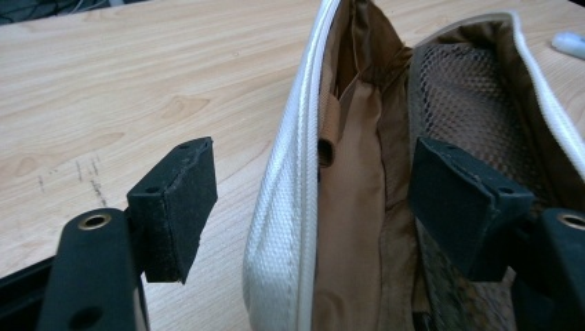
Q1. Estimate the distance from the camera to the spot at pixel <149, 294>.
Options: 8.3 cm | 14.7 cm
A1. 14.7 cm

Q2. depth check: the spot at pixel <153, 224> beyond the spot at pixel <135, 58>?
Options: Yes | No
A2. No

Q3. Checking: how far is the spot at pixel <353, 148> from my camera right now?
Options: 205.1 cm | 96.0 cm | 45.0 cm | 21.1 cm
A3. 21.1 cm

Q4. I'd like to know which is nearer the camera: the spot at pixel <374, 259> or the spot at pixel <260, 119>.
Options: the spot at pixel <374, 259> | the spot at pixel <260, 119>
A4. the spot at pixel <374, 259>

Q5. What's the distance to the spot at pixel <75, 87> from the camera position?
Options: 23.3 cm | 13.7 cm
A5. 23.3 cm

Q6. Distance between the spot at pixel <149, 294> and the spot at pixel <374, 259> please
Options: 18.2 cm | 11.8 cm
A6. 11.8 cm

